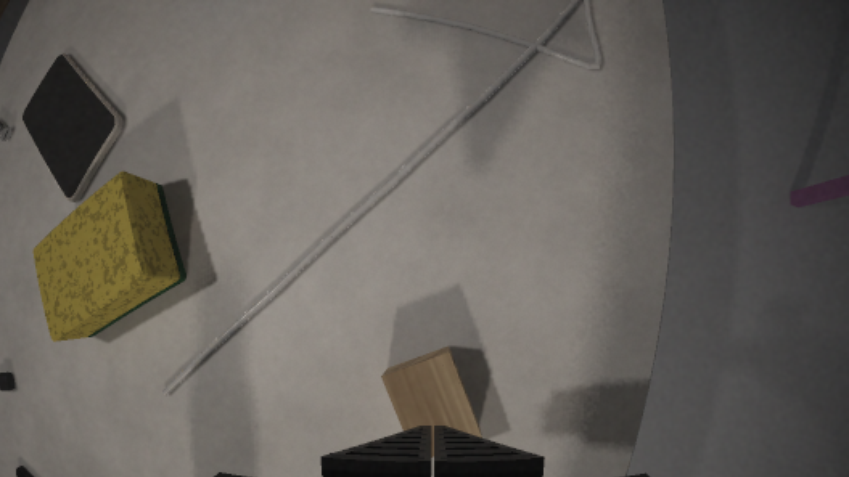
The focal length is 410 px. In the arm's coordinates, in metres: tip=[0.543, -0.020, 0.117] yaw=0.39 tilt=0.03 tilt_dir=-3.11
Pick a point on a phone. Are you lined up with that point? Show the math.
Phone: pixel (71, 126)
Going straight down, the gripper lands at: (436, 398)
Gap right in the picture ≈ -0.279 m
Gap up in the picture ≈ 0.176 m
Picture right, in the arm's axes = (cos(yaw), sin(yaw)) = (cos(0.39), sin(0.39)) = (0.925, 0.380)
Picture up, in the arm's axes = (-sin(yaw), cos(yaw)) = (-0.380, 0.925)
Move = gap right × picture right + gap up × picture up = -0.279 × (0.925, 0.380) + 0.176 × (-0.380, 0.925) = (-0.325, 0.057) m
New position = tip + move = (0.543, -0.020) + (-0.325, 0.057) = (0.218, 0.037) m
Distance to move = √((-0.325)² + 0.057²) = 0.330 m
Lined up (within 0.02 m)? 0.330 ≥ 0.02, so no
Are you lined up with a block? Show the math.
Block: pixel (430, 394)
Going straight down, the gripper lands at: (436, 398)
Gap right in the picture ≈ -0.003 m
Gap up in the picture ≈ 0.002 m
Picture right, in the arm's axes = (cos(yaw), sin(yaw)) = (cos(0.39), sin(0.39)) = (0.925, 0.380)
Picture up, in the arm's axes = (-sin(yaw), cos(yaw)) = (-0.380, 0.925)
Move = gap right × picture right + gap up × picture up = -0.003 × (0.925, 0.380) + 0.002 × (-0.380, 0.925) = (-0.004, 0.001) m
New position = tip + move = (0.543, -0.020) + (-0.004, 0.001) = (0.539, -0.019) m
Distance to move = √((-0.004)² + 0.001²) = 0.004 m
Lined up (within 0.02 m)? 0.004 < 0.02, so yes
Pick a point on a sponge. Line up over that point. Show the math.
Sponge: pixel (108, 257)
Going straight down, the gripper lands at: (436, 398)
Gap right in the picture ≈ -0.177 m
Gap up in the picture ≈ 0.069 m
Picture right, in the arm's axes = (cos(yaw), sin(yaw)) = (cos(0.39), sin(0.39)) = (0.925, 0.380)
Picture up, in the arm's axes = (-sin(yaw), cos(yaw)) = (-0.380, 0.925)
Move = gap right × picture right + gap up × picture up = -0.177 × (0.925, 0.380) + 0.069 × (-0.380, 0.925) = (-0.190, -0.003) m
New position = tip + move = (0.543, -0.020) + (-0.190, -0.003) = (0.353, -0.023) m
Distance to move = √((-0.190)² + (-0.003)²) = 0.190 m
Lined up already (within 0.02 m)? 0.190 ≥ 0.02, so no
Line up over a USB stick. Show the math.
USB stick: pixel (5, 381)
Going straight down, the gripper lands at: (436, 398)
Gap right in the picture ≈ -0.374 m
Gap up in the picture ≈ -0.030 m (measured parallel to the ground, though from here the point appears above the landing spot)
Picture right, in the arm's axes = (cos(yaw), sin(yaw)) = (cos(0.39), sin(0.39)) = (0.925, 0.380)
Picture up, in the arm's axes = (-sin(yaw), cos(yaw)) = (-0.380, 0.925)
Move = gap right × picture right + gap up × picture up = -0.374 × (0.925, 0.380) + (-0.030) × (-0.380, 0.925) = (-0.335, -0.170) m
New position = tip + move = (0.543, -0.020) + (-0.335, -0.170) = (0.208, -0.190) m
Distance to move = √((-0.335)² + (-0.170)²) = 0.376 m
Lined up already (within 0.02 m)? 0.376 ≥ 0.02, so no
